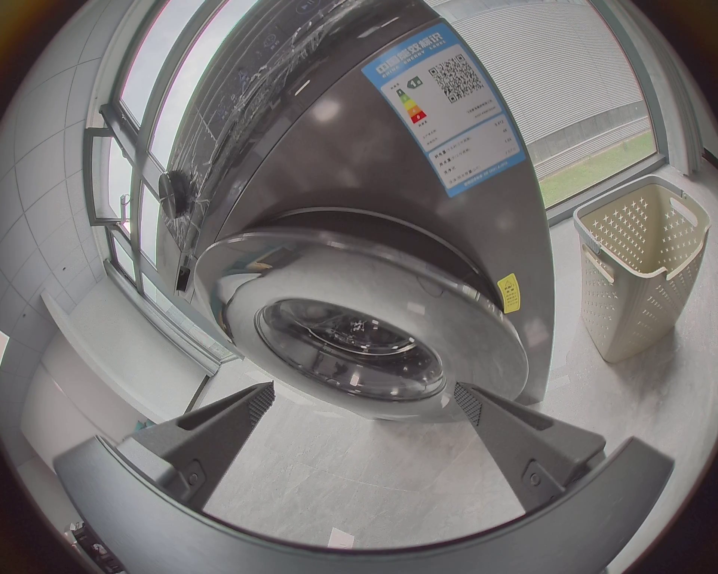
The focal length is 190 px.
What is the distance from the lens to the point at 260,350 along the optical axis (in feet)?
1.125

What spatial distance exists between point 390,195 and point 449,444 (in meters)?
0.644

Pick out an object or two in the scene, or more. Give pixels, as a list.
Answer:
- round screw (535, 481)

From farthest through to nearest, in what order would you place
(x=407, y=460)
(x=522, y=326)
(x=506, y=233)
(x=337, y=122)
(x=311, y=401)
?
(x=311, y=401) > (x=407, y=460) > (x=522, y=326) > (x=506, y=233) > (x=337, y=122)

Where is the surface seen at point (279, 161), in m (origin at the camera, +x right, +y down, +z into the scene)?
(-0.064, -0.099, 0.132)

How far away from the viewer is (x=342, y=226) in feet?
0.538

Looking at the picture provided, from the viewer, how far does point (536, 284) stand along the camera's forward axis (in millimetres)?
152

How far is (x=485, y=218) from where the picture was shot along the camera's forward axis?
0.426 feet

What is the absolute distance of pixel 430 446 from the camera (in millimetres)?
458

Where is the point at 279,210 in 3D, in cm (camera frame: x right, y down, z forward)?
(-7.3, -7.0, 16.2)

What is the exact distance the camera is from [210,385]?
2.478 metres

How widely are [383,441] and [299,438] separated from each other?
0.483 metres

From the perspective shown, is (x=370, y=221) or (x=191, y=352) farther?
(x=191, y=352)

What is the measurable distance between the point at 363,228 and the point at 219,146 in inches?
5.78

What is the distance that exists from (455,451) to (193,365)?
3.816 m

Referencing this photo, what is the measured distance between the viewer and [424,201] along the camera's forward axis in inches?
5.28

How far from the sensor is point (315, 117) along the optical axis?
0.106 meters

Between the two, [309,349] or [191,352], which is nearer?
[309,349]
